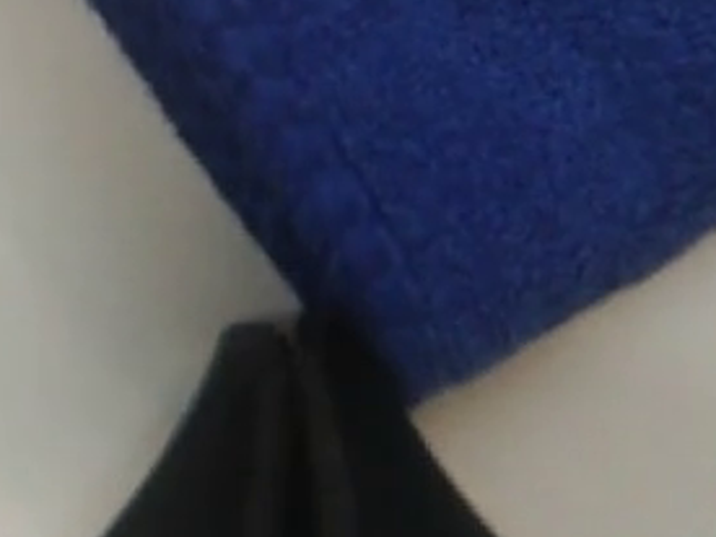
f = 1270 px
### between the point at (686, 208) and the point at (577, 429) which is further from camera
The point at (577, 429)

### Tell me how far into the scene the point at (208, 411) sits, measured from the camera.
0.099 m

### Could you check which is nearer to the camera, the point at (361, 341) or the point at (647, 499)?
The point at (361, 341)

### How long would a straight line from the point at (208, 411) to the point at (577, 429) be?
0.053 m

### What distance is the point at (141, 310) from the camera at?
0.122 m

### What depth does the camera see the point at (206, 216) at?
0.121 m

